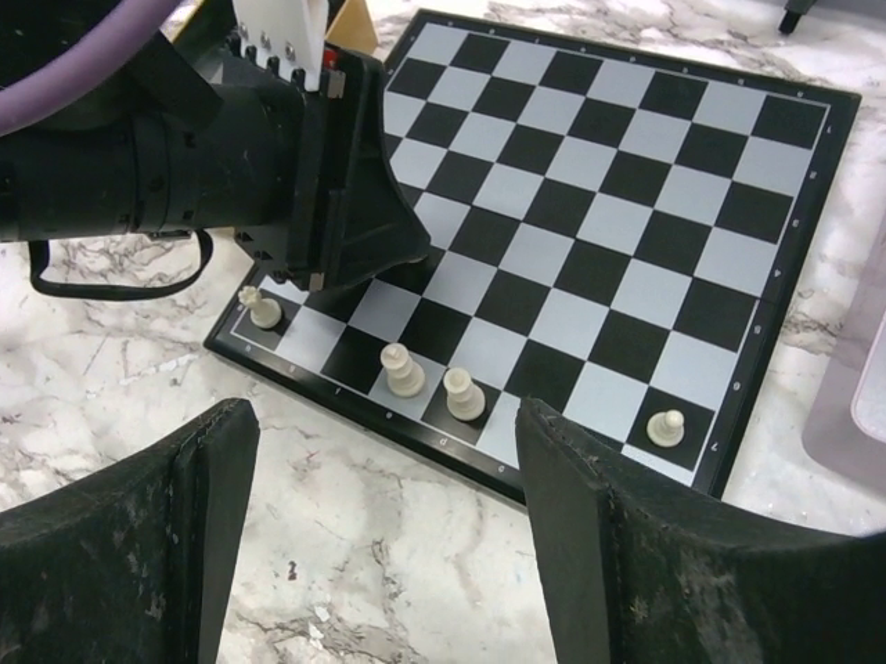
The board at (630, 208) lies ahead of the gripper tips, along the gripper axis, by 18.4 centimeters.
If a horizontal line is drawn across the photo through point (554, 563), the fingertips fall above it.
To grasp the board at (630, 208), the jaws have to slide right.
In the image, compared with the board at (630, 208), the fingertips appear lower.
